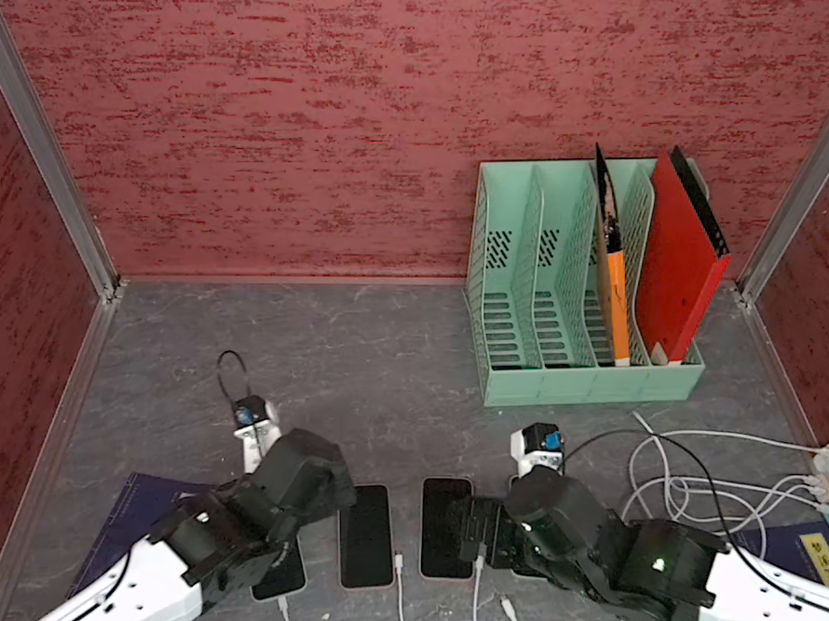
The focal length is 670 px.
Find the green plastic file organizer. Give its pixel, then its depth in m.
(542, 331), 1.155 m
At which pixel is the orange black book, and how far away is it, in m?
(615, 291), 0.893 m
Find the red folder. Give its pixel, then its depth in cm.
(683, 256), 93.0 cm
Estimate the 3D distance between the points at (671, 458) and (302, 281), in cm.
69.6
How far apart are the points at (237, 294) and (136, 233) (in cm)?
20.4
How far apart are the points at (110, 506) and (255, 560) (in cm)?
48.3
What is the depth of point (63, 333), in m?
1.13
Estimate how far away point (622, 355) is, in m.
1.00
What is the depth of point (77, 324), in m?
1.19
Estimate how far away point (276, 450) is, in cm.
58.8
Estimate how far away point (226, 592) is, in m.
0.55
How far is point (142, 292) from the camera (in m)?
1.23
